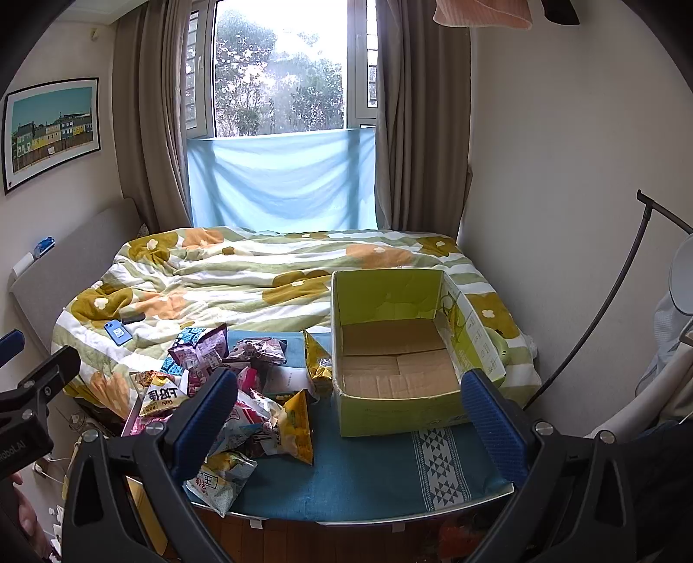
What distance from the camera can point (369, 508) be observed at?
273 millimetres

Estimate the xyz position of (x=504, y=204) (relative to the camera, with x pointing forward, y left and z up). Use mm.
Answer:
(1068, -762, 442)

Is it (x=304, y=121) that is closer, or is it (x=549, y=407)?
(x=549, y=407)

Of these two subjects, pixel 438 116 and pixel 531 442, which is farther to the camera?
pixel 438 116

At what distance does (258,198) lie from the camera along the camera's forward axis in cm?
152.1

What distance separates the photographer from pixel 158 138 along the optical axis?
1035 mm

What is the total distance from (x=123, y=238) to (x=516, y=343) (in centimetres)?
195.0

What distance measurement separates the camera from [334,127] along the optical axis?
1.380m

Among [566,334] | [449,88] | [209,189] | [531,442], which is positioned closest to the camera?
[531,442]

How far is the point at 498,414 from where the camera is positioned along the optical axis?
0.267ft

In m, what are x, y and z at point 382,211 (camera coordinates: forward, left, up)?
(1.492, -0.210, 0.494)

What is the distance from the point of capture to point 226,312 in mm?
887

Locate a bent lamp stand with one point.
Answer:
(610, 296)

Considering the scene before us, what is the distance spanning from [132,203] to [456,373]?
1.881m

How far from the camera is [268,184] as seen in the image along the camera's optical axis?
1481 mm

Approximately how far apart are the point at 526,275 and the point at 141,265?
5.691 ft

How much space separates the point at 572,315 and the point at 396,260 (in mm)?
746

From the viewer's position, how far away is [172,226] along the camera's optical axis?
4.472 feet
